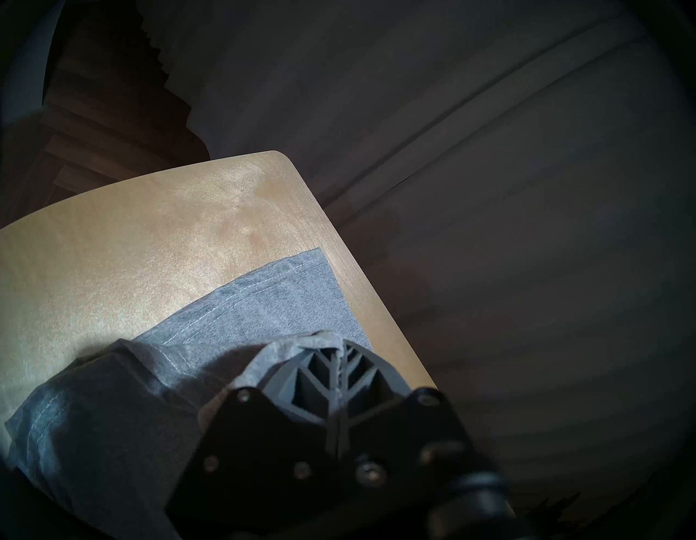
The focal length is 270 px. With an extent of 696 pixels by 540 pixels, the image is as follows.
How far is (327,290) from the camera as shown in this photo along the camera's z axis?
264 mm

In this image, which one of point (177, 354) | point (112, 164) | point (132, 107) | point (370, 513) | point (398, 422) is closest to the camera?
point (370, 513)

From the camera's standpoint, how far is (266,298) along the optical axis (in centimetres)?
21.3

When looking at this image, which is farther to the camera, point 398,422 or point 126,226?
point 126,226

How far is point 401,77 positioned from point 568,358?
963 mm

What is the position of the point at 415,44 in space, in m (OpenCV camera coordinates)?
(0.181, -0.562, 0.583)

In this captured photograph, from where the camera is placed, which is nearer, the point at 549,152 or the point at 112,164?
the point at 549,152

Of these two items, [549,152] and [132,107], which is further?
[132,107]

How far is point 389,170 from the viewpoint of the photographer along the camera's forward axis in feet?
2.505

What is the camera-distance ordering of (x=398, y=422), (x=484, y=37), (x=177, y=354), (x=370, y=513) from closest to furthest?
(x=370, y=513) → (x=398, y=422) → (x=177, y=354) → (x=484, y=37)

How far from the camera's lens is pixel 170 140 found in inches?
39.81

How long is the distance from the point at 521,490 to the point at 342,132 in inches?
69.04

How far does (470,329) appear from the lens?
0.861m

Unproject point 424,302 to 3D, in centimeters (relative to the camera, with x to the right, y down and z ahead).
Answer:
(28.4, 11.9, 90.7)

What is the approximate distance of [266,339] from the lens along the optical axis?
20.1 centimetres

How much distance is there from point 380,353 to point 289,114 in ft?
2.781

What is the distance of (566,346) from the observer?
715 mm

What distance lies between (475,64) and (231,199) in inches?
26.33

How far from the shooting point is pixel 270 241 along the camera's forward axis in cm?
24.5

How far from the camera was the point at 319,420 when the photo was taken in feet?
0.243

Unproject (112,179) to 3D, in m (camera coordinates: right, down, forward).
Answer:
(-0.810, -0.314, 0.800)

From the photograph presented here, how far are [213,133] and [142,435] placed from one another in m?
1.223

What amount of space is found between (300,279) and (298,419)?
0.571ft
